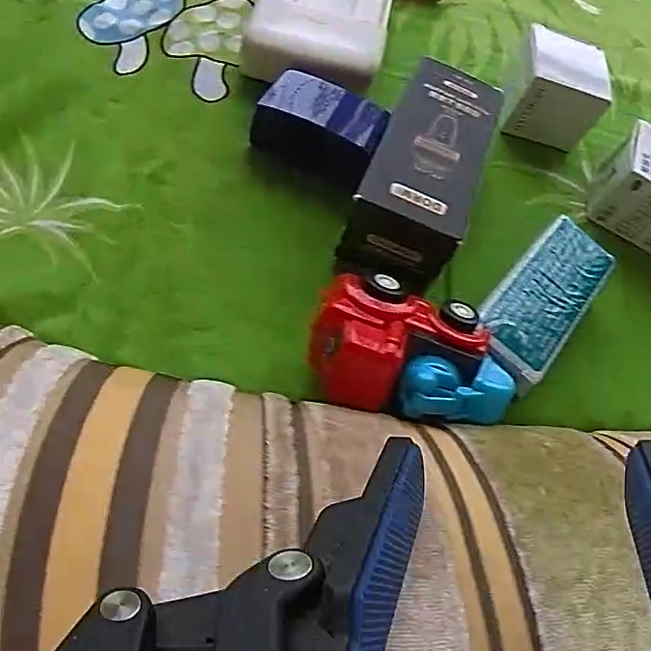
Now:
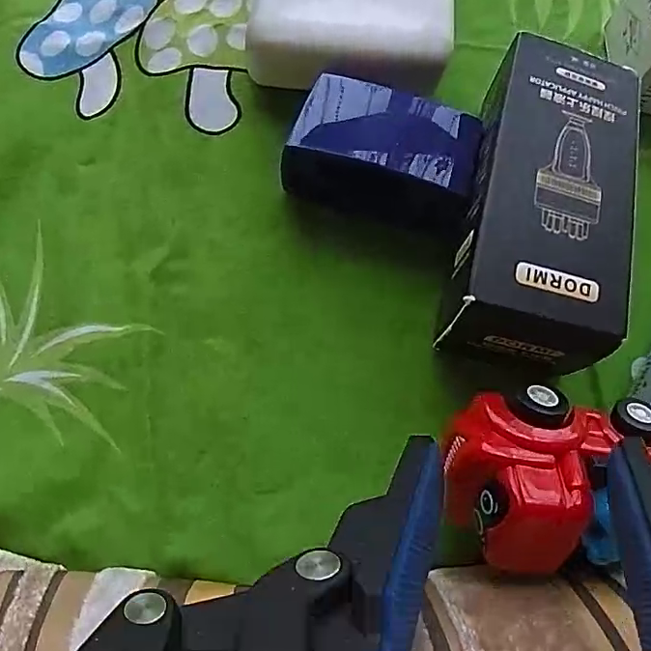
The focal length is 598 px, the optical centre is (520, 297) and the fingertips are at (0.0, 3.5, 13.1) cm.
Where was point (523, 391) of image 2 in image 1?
[373, 275]
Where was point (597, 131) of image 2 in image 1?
[464, 121]
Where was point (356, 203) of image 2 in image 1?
[298, 157]
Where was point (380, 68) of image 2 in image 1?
[327, 71]
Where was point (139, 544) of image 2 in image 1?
[96, 344]
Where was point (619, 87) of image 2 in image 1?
[487, 98]
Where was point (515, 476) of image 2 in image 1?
[350, 327]
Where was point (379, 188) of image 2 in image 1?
[314, 148]
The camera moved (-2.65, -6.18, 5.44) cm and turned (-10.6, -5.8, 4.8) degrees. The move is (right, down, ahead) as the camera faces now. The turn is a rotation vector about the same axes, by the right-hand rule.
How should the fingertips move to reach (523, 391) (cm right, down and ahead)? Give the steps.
In image 1: (373, 275)
Lens distortion: small
Corrected for the turn = (373, 275) rotated by (10.6, 5.8, -4.8) degrees = (427, 174)
Parallax in y = 174 - 391 = -217 px
Pixels from centre = 174 - 297 = -123 px
Depth = (focal length · move down - pixels from centre · move ahead) / parallax = (598 · (-6.18) - (-123) · 5.44) / (-217) = (-3695.64 - (-669.12)) / (-217) = -3026.52 / (-217) = 13.9 cm
Right of the camera = (x - centre x) · depth / focal length = (523 - 520) · 13.9 / 598 = 0.1 cm
Down from the camera = (y - centre y) · depth / focal length = (391 - 297) · 13.9 / 598 = 2.2 cm
From the fingertips = (right, down, depth) - fingertips = (0.1, 2.2, 13.9) - (0.0, 3.5, 13.1) = (0.1, -1.3, 0.8) cm
Would the fingertips close on that exact spot? maybe
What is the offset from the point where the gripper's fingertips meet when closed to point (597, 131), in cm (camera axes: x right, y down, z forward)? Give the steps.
In image 1: (464, 121)
Lens distortion: small
Corrected for the turn = (464, 121) rotated by (10.6, 5.8, -4.8) degrees = (502, -3)
Parallax in y = -3 - 131 = -134 px
Pixels from centre = -3 - 297 = -300 px
Depth = (focal length · move down - pixels from centre · move ahead) / parallax = (598 · (-6.18) - (-300) · 5.44) / (-134) = (-3695.64 - (-1632)) / (-134) = -2063.64 / (-134) = 15.4 cm
Right of the camera = (x - centre x) · depth / focal length = (597 - 520) · 15.4 / 598 = 2.0 cm
Down from the camera = (y - centre y) · depth / focal length = (131 - 297) · 15.4 / 598 = -4.3 cm
From the fingertips = (right, down, depth) - fingertips = (2.0, -4.3, 15.4) - (0.0, 3.5, 13.1) = (2.0, -7.8, 2.3) cm
Would the fingertips close on that exact spot? no
